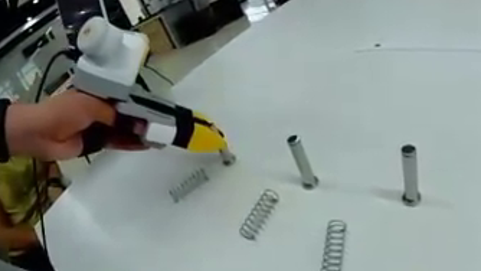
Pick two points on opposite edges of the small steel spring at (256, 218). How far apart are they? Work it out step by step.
True size: about 5.7 cm
Edges: (244, 237), (275, 191)
Size in pixels = sqrt((275 - 244)^2 + (237 - 191)^2) = 55 px
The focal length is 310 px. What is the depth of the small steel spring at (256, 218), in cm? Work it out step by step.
Depth = focal length * true size / size in pixels = 310 * 5.7 / 55 = 32.1 cm
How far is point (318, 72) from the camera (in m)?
0.489
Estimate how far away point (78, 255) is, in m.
0.359
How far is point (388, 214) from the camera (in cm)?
24.2
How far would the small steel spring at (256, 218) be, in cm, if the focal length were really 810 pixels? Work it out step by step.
Depth = focal length * true size / size in pixels = 810 * 5.7 / 55 = 83.9 cm
